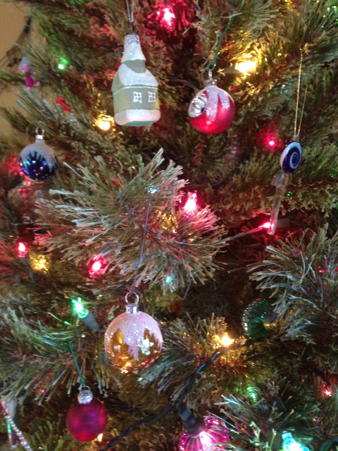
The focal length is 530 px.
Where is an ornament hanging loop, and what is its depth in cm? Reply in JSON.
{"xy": [297, 103], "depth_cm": 55.3}
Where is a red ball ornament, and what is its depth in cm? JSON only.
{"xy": [211, 109], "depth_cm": 50.7}
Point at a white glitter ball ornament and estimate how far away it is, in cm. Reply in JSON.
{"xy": [133, 339], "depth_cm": 45.6}
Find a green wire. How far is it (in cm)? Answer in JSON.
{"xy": [219, 45], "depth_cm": 52.0}
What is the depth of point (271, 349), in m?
0.547
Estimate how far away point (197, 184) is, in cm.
62.1
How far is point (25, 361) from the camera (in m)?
0.489
